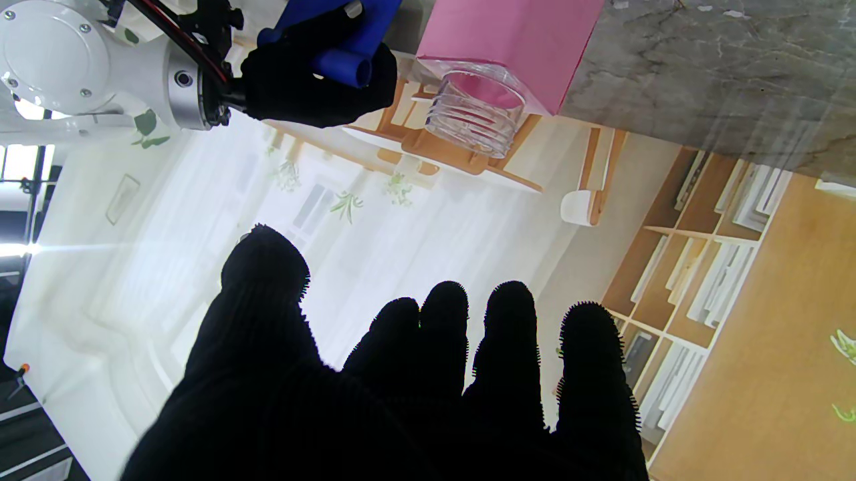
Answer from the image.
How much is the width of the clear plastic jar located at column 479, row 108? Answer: 0.043 metres
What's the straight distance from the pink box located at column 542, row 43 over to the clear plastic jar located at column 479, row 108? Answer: 0.037 metres
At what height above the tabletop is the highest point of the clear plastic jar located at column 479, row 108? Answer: 0.132 metres
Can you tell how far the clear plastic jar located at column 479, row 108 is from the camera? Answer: 0.175 metres
